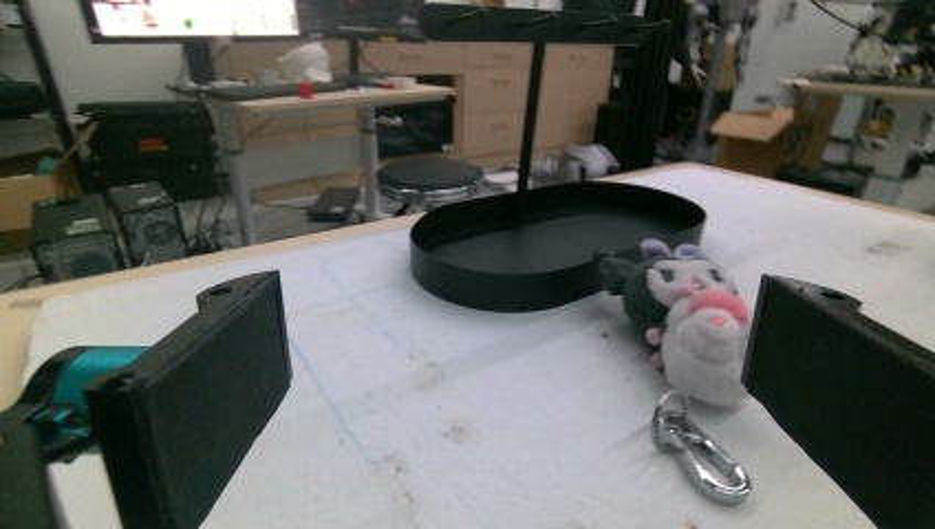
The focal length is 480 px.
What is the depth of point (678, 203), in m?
0.489
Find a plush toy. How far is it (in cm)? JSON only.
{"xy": [686, 311], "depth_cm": 24.7}
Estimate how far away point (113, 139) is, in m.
2.146
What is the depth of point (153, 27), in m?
1.331
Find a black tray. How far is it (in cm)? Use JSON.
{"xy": [503, 247], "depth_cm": 42.7}
